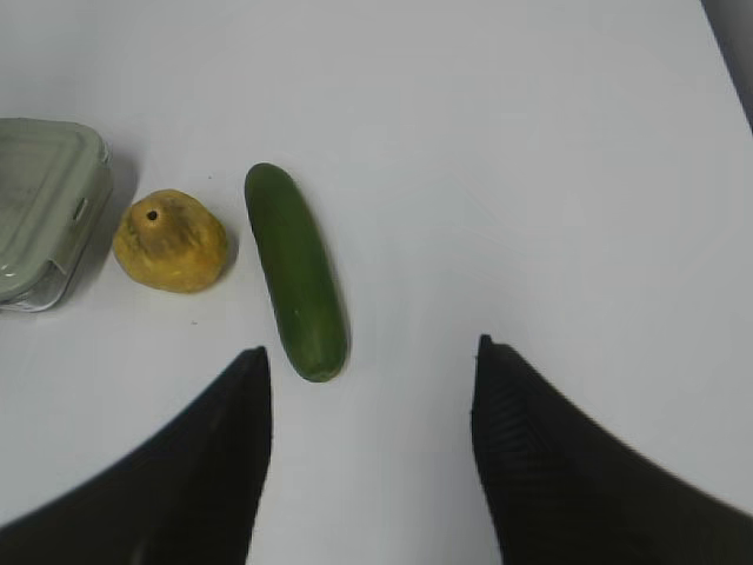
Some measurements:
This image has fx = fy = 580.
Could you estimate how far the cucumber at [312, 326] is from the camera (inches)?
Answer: 13.8 in
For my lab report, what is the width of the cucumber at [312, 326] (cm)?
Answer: 4.2 cm
